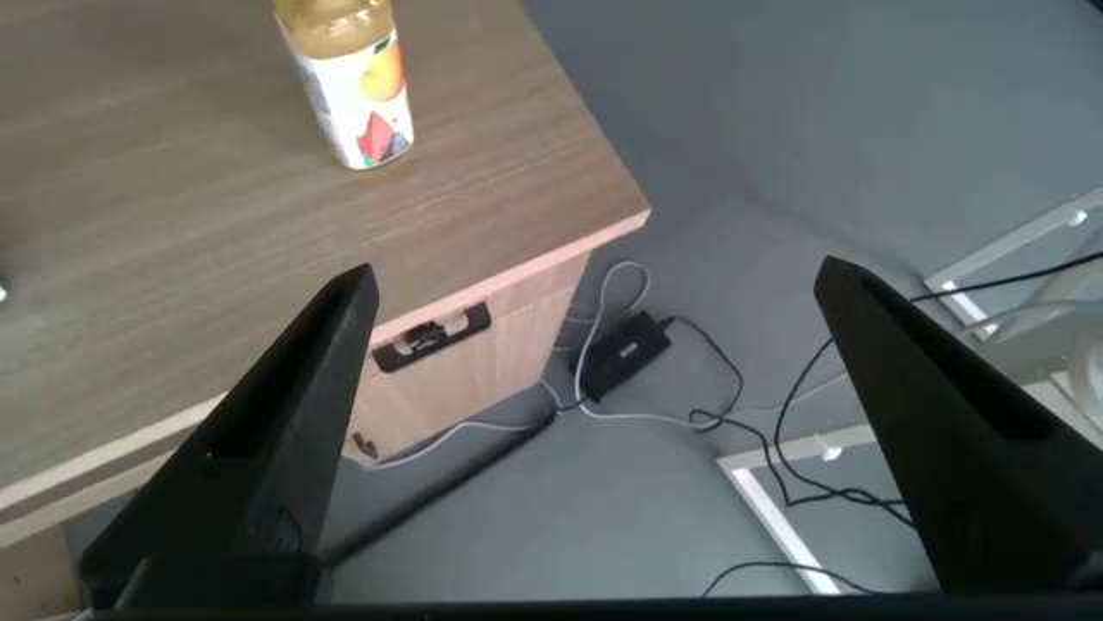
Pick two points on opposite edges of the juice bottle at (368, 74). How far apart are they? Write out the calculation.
True size ≈ 6.1 cm
Edge pixels: (305, 88), (403, 67)
Apparent size = √((403 − 305)² + (88 − 67)²) = 100 px
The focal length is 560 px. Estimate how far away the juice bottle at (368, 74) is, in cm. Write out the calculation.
Depth = focal length × true size / apparent size = 560 × 6.1 / 100 = 34.2 cm
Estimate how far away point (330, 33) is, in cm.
30.8
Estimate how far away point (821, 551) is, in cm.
109.9
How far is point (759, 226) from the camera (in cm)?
137.8
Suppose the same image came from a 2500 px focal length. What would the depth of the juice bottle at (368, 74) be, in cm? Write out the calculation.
Depth = focal length × true size / apparent size = 2500 × 6.1 / 100 = 152.5 cm
